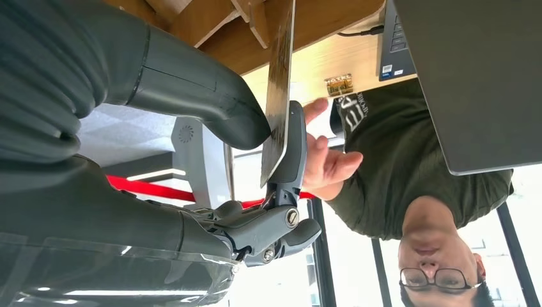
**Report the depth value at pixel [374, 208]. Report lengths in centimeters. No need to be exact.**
Roughly 72 cm from the viewpoint.

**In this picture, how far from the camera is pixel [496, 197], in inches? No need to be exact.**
25 in, roughly.

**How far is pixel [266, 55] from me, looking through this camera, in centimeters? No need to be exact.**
It's roughly 23 cm from the lens.

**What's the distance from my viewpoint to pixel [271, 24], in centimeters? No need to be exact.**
It's 23 cm away.

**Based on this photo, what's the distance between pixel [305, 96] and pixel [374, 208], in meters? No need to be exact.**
roughly 0.35 m

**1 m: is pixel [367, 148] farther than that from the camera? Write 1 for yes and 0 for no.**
0

